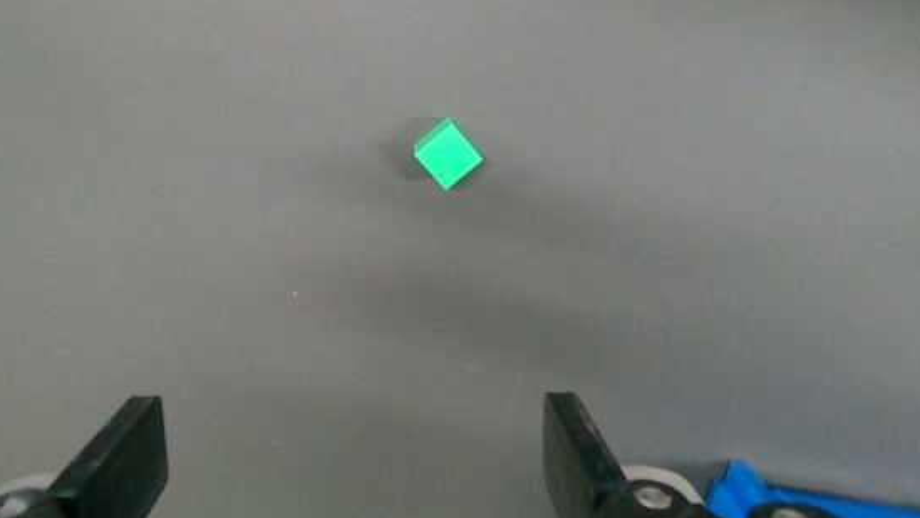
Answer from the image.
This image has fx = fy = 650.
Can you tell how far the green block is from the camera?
roughly 48.3 cm
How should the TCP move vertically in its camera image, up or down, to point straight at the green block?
up
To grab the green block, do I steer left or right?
right
